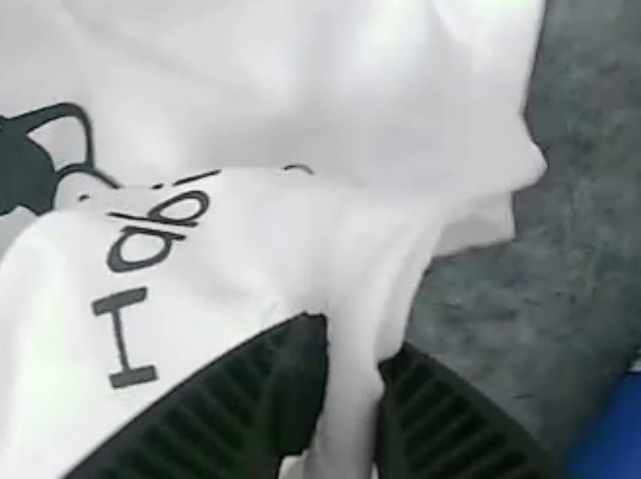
sensor-to-surface at (443, 353) distance: 28.0 cm
farther from lens, the surface at (320, 431) or the surface at (515, 226): The surface at (515, 226)
the surface at (396, 337) ↔ the surface at (515, 226) distance: 15.7 cm
depth at the surface at (414, 119): 24.7 cm
true distance the surface at (414, 119) to the surface at (517, 131): 3.6 cm
estimated depth of the surface at (517, 131): 26.1 cm
viewer distance to the surface at (396, 337): 13.2 cm
